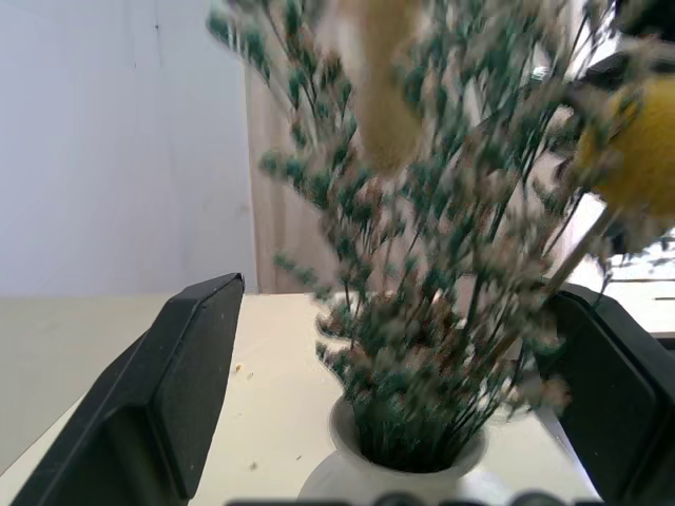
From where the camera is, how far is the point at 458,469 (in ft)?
0.439

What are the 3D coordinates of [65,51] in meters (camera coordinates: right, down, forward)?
(-0.562, -0.423, 0.849)

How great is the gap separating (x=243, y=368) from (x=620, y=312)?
0.385m

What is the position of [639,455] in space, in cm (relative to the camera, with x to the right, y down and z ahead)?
(4.7, 3.2, 6.4)

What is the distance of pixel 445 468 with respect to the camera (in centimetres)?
13.7

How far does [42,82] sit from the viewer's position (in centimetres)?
81.6

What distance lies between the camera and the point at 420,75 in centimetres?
10.8

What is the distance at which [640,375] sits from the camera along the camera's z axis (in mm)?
65

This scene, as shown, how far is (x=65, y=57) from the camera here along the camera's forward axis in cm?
85.0

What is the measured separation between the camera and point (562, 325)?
8.5 cm

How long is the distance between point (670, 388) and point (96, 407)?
84 mm

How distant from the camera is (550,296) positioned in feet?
0.297

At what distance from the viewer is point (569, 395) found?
0.080 meters

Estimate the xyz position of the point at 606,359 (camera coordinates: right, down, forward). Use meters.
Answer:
(0.047, 0.018, 0.071)
